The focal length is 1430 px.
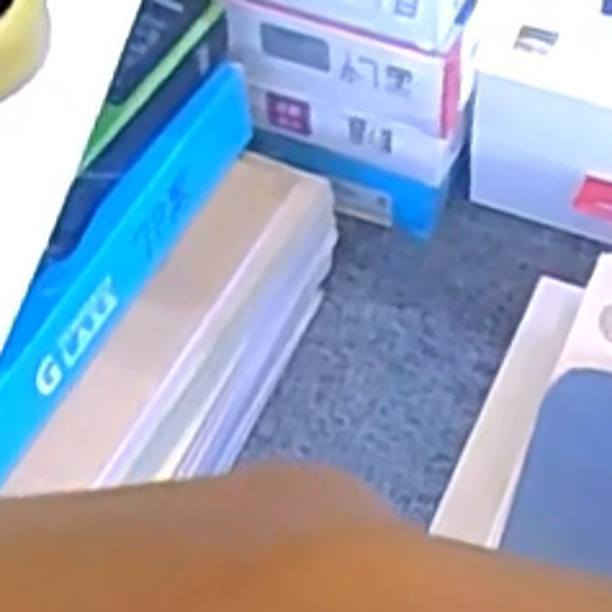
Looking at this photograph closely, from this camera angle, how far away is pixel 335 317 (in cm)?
53.1

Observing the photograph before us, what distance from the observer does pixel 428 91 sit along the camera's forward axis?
486 mm

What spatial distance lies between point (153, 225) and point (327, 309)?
0.296 feet

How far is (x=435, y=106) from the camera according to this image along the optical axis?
491mm

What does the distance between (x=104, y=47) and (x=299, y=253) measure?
0.109 metres

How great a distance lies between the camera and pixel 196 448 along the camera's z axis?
461mm

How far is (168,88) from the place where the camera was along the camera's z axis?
46.4cm

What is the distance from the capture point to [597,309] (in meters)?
0.427

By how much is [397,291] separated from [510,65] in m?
0.092

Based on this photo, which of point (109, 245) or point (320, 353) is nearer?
point (109, 245)

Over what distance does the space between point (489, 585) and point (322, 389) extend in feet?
1.400

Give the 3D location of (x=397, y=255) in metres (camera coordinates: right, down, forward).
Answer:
(0.035, -0.019, 0.545)

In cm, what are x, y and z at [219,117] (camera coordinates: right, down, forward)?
(-2.8, -6.2, 48.6)

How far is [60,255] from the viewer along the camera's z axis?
0.436 metres

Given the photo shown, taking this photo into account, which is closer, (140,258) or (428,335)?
(140,258)

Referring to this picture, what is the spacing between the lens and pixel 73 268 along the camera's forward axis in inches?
17.31

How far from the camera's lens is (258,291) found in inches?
18.95

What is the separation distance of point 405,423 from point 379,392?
0.052 ft

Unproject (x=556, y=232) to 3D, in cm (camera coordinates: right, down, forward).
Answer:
(9.3, -2.7, 52.9)

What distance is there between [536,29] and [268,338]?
0.145 metres
